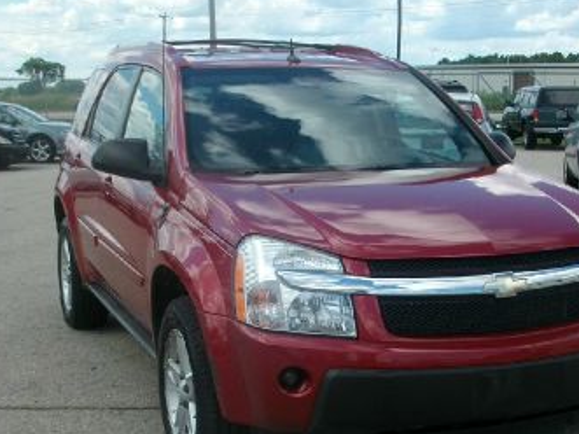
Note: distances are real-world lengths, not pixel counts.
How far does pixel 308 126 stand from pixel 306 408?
1674 millimetres

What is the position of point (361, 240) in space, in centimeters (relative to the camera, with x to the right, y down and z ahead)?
(26, 8, 379)

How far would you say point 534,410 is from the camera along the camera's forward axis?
12.4ft

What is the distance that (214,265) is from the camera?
4.06 m

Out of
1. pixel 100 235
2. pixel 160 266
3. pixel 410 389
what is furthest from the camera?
pixel 100 235

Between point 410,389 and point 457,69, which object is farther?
point 457,69

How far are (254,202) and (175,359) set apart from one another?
809 mm

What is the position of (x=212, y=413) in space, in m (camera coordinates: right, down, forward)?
(-0.29, 0.75, 4.05)

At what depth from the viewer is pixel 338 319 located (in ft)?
12.3

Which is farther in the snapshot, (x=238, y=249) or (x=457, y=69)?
(x=457, y=69)

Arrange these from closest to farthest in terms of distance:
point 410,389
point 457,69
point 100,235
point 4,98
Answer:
point 410,389, point 100,235, point 4,98, point 457,69

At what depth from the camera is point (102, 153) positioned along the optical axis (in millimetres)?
4832

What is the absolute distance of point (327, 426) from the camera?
3.74m

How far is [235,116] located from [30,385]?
79.0 inches

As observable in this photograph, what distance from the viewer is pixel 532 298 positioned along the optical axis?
383 cm

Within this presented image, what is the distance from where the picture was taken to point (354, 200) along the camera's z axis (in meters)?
4.16

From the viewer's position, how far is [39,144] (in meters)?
27.7

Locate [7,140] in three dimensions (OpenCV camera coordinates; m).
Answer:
(-6.35, -1.70, 24.75)

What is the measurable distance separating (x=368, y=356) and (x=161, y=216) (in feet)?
4.62

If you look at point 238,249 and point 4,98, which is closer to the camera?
point 238,249

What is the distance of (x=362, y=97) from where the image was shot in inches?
208

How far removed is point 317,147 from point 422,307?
54.1 inches

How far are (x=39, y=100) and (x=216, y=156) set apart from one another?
44496mm
